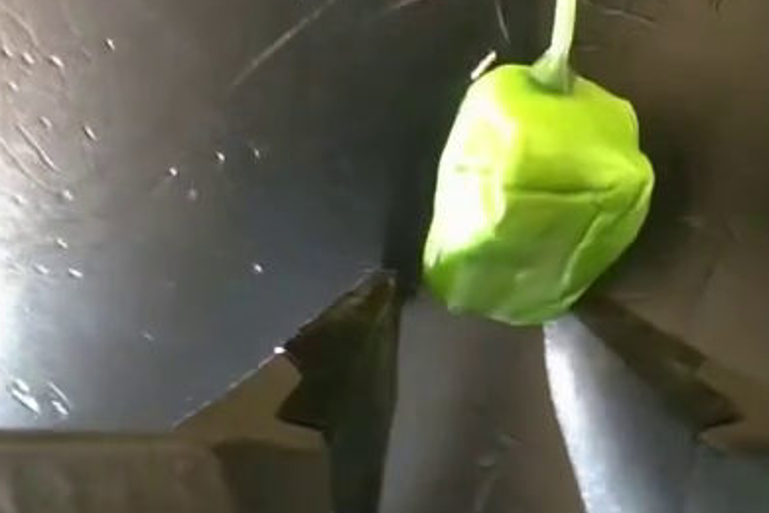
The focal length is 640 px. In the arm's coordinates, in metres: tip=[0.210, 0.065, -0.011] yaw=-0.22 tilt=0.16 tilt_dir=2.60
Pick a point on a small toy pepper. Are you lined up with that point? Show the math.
Small toy pepper: pixel (537, 202)
Spot straight below the gripper: (481, 293)
Error right in the picture ≈ 0.008 m
Error up in the picture ≈ 0.026 m
Picture right, in the arm's axes = (cos(yaw), sin(yaw)) = (cos(-0.22), sin(-0.22)) = (0.976, -0.218)
Picture up, in the arm's axes = (-sin(yaw), cos(yaw)) = (0.218, 0.976)
Move = error right · picture right + error up · picture up = 0.008 · (0.976, -0.218) + 0.026 · (0.218, 0.976) = (0.013, 0.024) m
Goal = tip + move = (0.210, 0.065) + (0.013, 0.024) = (0.223, 0.089) m
Distance to move = √(0.013² + 0.024²) = 0.027 m
Lined up (within 0.02 m)? 0.027 ≥ 0.02, so no
